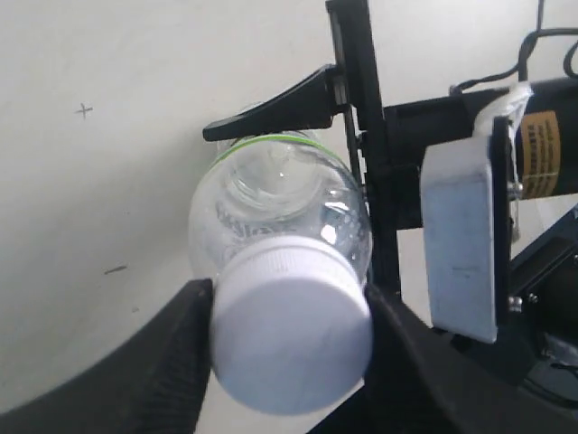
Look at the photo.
Operator: Find the distance between the surface at 499,262 and the camera.
Robot: Approximately 0.170 meters
Operator: Is the surface at 496,212 more than 0.3 meters from where the picture was taken?
Robot: No
Operator: Work out how far the surface at 84,357 is from the camera's viewpoint.
Robot: Approximately 0.319 meters
Operator: Tell me which of the surface at 554,238 and the surface at 508,278 sits nearer to the lens.
Robot: The surface at 508,278
